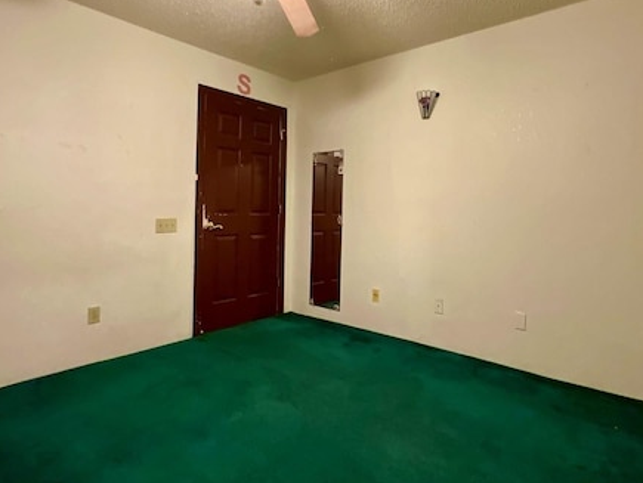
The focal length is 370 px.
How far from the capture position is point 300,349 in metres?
3.09

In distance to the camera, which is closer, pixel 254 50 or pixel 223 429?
pixel 223 429

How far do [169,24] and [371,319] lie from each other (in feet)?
9.60

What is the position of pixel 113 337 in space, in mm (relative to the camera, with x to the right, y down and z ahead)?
(-1489, 675, 3005)

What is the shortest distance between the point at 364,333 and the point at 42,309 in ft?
7.71

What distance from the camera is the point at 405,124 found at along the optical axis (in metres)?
3.06

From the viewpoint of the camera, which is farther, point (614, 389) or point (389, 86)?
point (389, 86)

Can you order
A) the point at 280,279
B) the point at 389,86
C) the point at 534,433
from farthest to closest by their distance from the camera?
the point at 280,279, the point at 389,86, the point at 534,433

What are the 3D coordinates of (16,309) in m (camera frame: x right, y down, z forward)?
(-1.86, 0.40, 2.61)

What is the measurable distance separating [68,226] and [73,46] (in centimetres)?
123

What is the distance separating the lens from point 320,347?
3117 mm

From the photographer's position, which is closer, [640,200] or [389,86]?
[640,200]

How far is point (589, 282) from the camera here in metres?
2.19

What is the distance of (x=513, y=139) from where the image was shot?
8.01 ft

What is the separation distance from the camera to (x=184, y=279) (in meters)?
3.35

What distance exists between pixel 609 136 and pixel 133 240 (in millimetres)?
3406

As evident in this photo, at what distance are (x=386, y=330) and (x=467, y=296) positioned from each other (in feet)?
2.81

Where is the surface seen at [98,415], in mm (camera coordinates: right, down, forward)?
(-1158, 905, 2237)

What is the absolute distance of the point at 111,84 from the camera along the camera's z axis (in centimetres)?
281

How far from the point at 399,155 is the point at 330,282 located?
1521 millimetres

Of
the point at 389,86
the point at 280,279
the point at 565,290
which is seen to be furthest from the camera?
the point at 280,279

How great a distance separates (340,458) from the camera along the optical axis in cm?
178

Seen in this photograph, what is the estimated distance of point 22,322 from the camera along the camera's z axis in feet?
8.67
